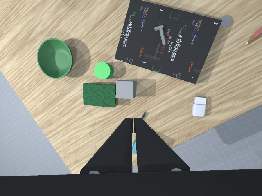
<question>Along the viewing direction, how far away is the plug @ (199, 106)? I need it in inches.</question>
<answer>It's 11.8 in away.</answer>
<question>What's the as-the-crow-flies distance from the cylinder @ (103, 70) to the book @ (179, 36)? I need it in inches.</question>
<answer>My estimate is 7.2 in.</answer>
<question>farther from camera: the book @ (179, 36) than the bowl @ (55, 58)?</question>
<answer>no</answer>
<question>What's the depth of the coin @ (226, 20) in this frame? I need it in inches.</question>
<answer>It's roughly 10.8 in from the lens.</answer>
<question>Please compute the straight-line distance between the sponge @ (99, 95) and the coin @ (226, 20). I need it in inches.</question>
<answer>Somewhere around 12.6 in.</answer>
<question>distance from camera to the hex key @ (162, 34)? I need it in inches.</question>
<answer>Approximately 10.9 in.</answer>
